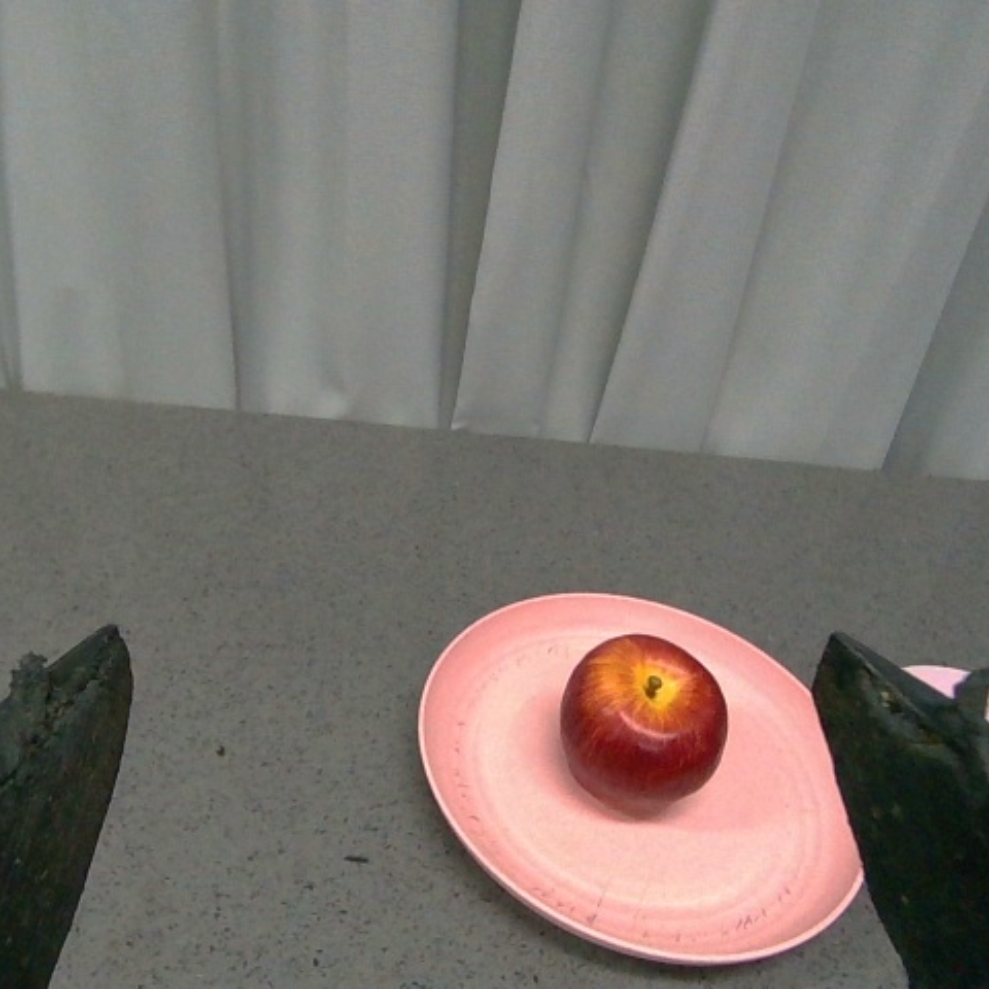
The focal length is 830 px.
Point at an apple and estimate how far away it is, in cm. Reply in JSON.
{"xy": [645, 720], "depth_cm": 38.4}
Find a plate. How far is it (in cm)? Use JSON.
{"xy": [746, 870], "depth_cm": 39.1}
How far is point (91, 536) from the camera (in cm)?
59.4
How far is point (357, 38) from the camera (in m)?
0.59
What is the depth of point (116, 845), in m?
0.39
